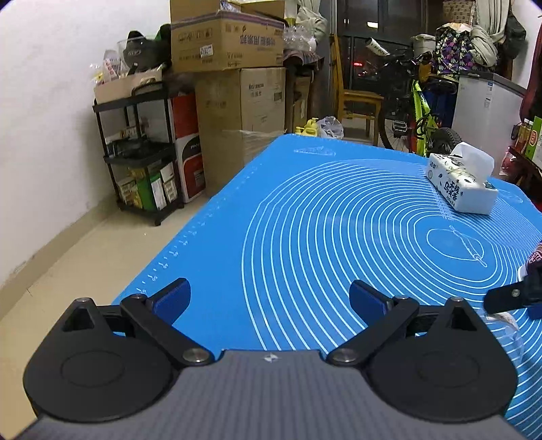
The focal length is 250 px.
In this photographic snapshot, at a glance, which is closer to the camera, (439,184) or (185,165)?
(439,184)

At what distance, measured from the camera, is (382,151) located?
0.519 meters

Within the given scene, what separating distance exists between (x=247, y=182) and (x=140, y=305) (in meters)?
0.318

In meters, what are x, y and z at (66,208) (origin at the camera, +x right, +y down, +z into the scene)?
(-0.900, -0.053, 0.840)

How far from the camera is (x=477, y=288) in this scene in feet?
0.658

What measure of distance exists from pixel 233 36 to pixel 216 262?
2.689ft

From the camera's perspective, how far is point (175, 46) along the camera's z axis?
74.1cm

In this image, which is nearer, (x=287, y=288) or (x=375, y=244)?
(x=287, y=288)

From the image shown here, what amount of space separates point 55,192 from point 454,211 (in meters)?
1.277

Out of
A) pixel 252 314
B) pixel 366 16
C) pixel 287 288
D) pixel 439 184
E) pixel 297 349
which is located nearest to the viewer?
pixel 297 349

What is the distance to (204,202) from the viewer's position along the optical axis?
3.851 ft

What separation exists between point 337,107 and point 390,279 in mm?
1887

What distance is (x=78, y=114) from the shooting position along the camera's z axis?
0.768 metres

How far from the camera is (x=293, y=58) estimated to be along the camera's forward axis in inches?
40.57

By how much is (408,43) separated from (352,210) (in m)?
3.007

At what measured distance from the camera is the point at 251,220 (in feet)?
0.997

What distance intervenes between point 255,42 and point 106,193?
0.962 metres

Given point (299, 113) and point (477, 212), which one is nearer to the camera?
point (477, 212)

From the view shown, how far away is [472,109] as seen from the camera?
1.115 metres

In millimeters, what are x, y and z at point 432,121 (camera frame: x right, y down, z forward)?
(719, -447, 903)

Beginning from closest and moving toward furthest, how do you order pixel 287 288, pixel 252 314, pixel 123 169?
pixel 252 314, pixel 287 288, pixel 123 169

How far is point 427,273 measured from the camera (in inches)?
8.88

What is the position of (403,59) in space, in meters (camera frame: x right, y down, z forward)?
(0.720, -0.884, 1.039)
